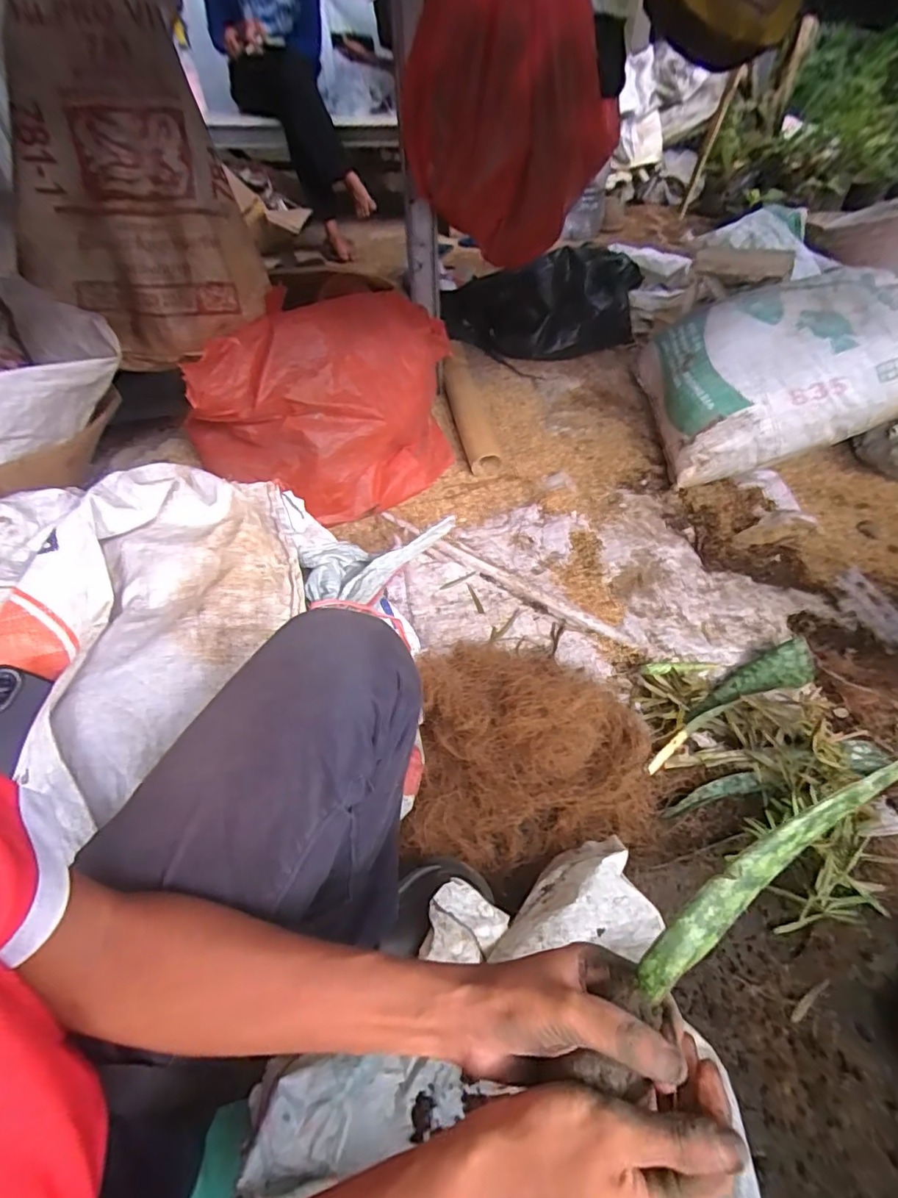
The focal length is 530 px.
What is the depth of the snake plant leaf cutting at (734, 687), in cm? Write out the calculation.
Endpoints: (647, 765), (815, 667)
True size ≈ 30.7 cm
Size in the image = √((815 - 647)² + (765 - 667)²) = 194 px
Depth = focal length · true size / size in the image = 530 · 30.7 / 194 = 83.9 cm
